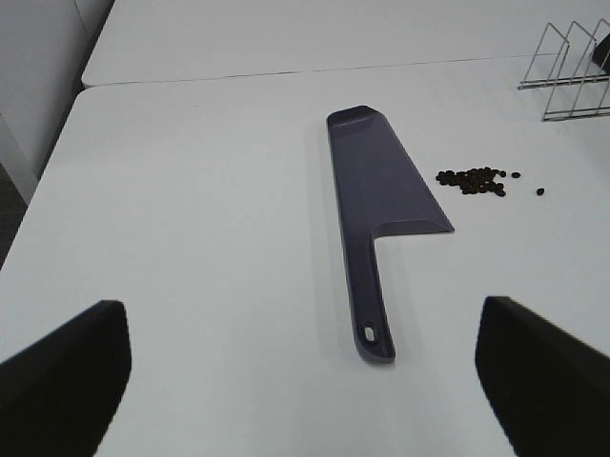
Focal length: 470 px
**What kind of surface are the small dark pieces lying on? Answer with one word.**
Table

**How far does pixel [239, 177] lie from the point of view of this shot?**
54.3cm.

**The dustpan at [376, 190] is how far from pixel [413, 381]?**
21.6cm.

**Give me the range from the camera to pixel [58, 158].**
56.7cm.

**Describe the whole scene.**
A dark, flat dustpan with a handle lies on a plain white surface, with a small pile of dark bean-like pieces to its right. Part of a metal wire rack shows in the top right corner. Two black gripper fingers reach in from the lower left and lower right.

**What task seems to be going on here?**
Sweeping up small dark pieces

